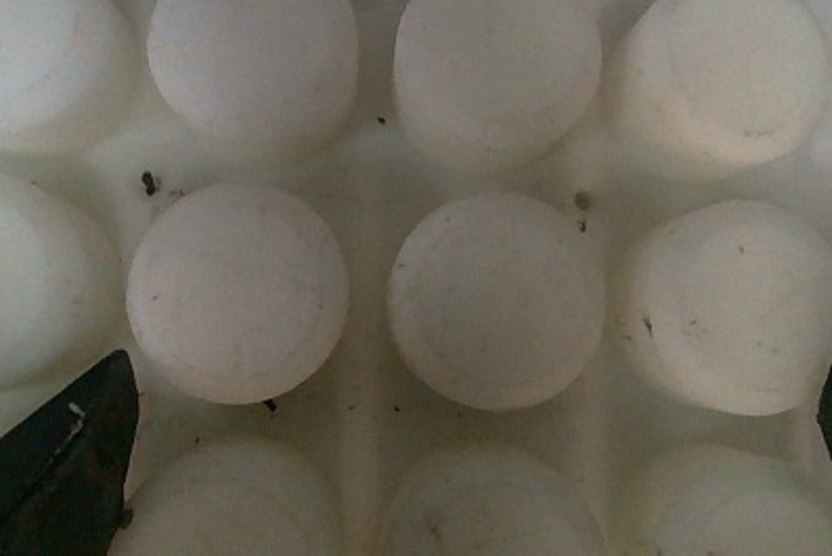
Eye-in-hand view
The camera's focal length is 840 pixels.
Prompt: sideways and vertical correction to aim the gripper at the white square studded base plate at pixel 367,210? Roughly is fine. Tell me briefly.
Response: Move 0.01 metres left and 0.01 metres up.

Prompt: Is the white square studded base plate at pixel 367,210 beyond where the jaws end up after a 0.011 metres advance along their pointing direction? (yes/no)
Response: yes

